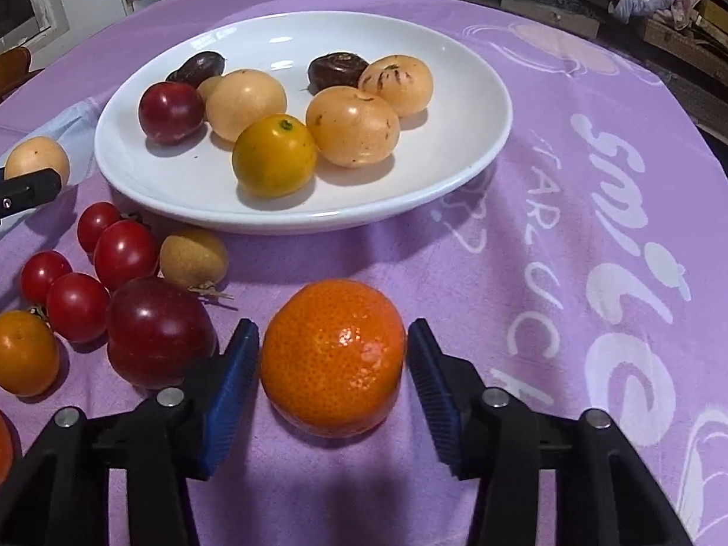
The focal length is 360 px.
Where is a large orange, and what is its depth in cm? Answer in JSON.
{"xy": [333, 357], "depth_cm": 9.7}
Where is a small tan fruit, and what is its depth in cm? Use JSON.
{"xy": [193, 256], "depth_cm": 13.7}
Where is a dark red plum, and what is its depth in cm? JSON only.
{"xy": [157, 330], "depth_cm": 10.5}
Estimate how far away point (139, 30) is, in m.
0.429
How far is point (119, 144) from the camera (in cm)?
18.3
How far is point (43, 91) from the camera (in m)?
0.339
